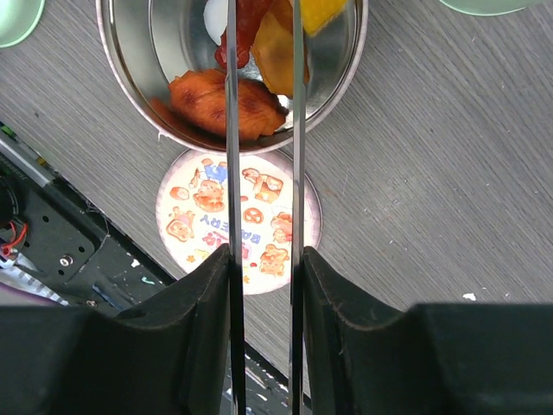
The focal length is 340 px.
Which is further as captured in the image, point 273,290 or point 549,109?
point 273,290

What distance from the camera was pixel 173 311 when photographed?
0.08 metres

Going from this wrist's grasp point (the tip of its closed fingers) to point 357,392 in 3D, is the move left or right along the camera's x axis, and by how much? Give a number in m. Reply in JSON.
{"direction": "right", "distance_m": 0.017}

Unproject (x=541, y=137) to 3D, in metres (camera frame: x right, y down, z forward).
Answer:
(0.177, -0.049, 0.220)

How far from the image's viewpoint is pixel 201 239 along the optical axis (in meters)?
0.28

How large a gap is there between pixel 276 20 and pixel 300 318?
0.16m

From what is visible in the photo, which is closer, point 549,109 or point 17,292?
point 549,109

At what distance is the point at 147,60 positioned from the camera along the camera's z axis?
0.767ft

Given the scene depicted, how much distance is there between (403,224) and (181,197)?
0.564ft

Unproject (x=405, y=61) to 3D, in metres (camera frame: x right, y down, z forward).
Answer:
(0.085, -0.095, 0.214)

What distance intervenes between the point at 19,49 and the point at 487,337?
32.7cm

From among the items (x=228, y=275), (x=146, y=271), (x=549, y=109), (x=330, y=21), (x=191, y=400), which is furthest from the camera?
(x=146, y=271)

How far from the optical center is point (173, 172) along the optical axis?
255 mm

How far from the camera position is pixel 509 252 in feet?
0.84

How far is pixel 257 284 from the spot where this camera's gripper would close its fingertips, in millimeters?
142

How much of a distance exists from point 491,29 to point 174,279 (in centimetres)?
30.6

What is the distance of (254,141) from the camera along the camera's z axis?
21.3 cm

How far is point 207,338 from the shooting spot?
84 millimetres

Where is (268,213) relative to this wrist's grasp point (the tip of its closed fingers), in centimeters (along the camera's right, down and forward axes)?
(-0.1, -1.7, 10.7)

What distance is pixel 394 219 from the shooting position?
0.848ft

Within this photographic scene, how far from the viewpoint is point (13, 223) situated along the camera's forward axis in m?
0.30

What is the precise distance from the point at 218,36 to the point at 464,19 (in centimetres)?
14.8

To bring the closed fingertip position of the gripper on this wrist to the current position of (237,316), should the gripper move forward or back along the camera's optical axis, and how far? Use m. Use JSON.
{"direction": "back", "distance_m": 0.027}

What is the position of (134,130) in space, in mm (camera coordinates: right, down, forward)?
(-106, -63, 261)

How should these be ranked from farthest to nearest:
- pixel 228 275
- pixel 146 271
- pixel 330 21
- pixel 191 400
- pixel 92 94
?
pixel 146 271
pixel 92 94
pixel 330 21
pixel 228 275
pixel 191 400

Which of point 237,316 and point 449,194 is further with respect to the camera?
point 449,194

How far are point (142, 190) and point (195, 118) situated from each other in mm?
99
